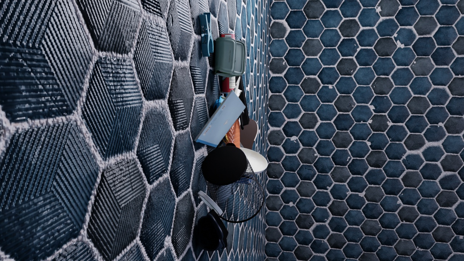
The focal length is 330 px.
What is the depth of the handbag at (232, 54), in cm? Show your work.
Edges: (229, 37), (229, 77)
True span across the line of sight ≈ 13.4 cm
Span in the image = 77 - 37 = 40 px
Depth = focal length · true span / span in the image = 330 · 13.4 / 40 = 110.5 cm
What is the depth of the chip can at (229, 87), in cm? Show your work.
Edges: (227, 33), (227, 91)
True span across the line of sight ≈ 21.6 cm
Span in the image = 91 - 33 = 58 px
Depth = focal length · true span / span in the image = 330 · 21.6 / 58 = 122.9 cm
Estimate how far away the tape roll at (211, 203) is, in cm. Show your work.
Edges: (198, 191), (221, 214)
True span across the line of sight ≈ 9.5 cm
Span in the image = √((221 - 198)² + (214 - 191)²) = 33 px
Depth = focal length · true span / span in the image = 330 · 9.5 / 33 = 95.0 cm
